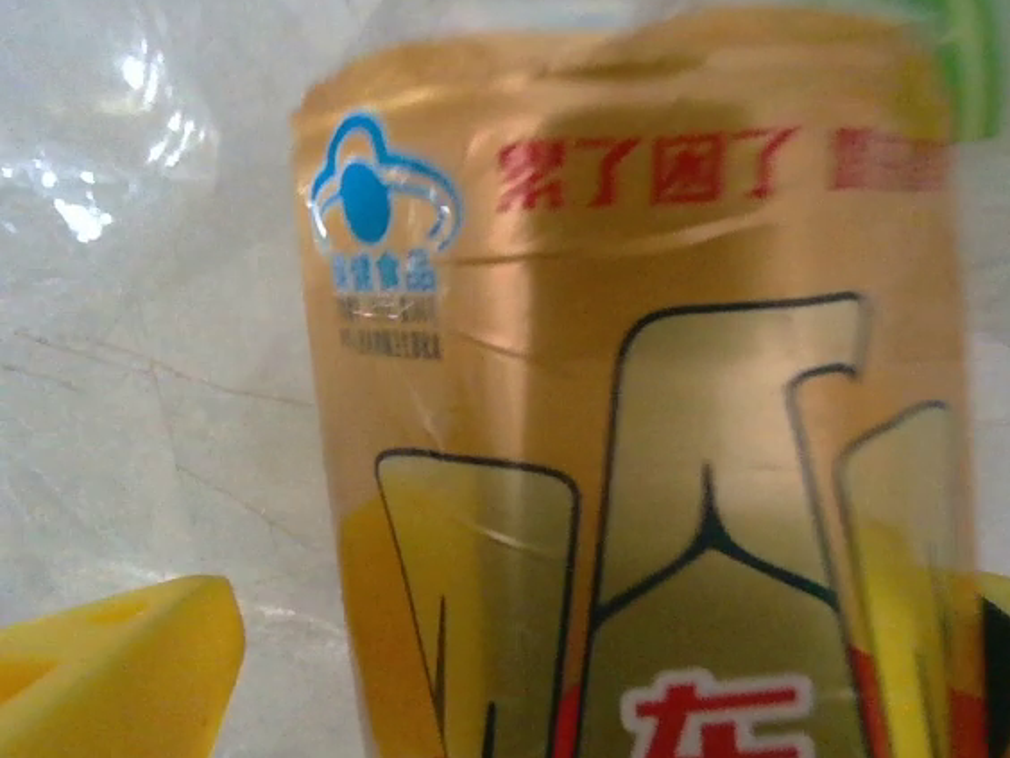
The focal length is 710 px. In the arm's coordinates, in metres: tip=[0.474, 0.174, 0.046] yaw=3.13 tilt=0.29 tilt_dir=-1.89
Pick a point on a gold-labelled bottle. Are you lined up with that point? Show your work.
Gold-labelled bottle: at (627, 325)
Where the gripper would land: (559, 520)
Gap right in the picture ~ 0.001 m
Gap up in the picture ~ 0.043 m
Picture right, in the arm's axes = (cos(yaw), sin(yaw)) = (cos(3.13), sin(3.13)) = (-1.000, 0.012)
Picture up, in the arm's axes = (-sin(yaw), cos(yaw)) = (-0.012, -1.000)
Move = gap right * picture right + gap up * picture up = 0.001 * (-1.000, 0.012) + 0.043 * (-0.012, -1.000) = (-0.002, -0.043) m
Target = tip + move = (0.474, 0.174) + (-0.002, -0.043) = (0.472, 0.131) m
Length of the move = sqrt((-0.002)**2 + (-0.043)**2) = 0.043 m
Lined up (within 0.02 m)? 0.043 >= 0.02, so no
